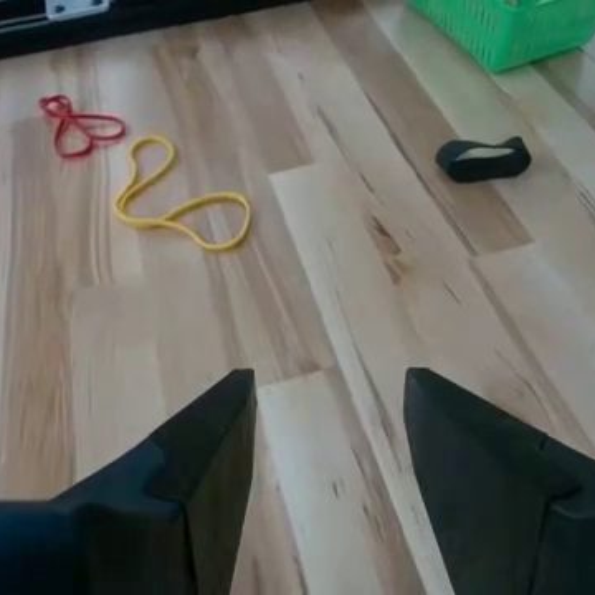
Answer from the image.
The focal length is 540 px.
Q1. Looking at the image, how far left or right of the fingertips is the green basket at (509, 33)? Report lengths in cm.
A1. About 14.1 cm right.

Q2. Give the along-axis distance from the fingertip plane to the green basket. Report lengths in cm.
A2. Close to 30.8 cm.

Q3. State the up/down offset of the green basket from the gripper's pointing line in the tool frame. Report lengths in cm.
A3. 10.4 cm up.

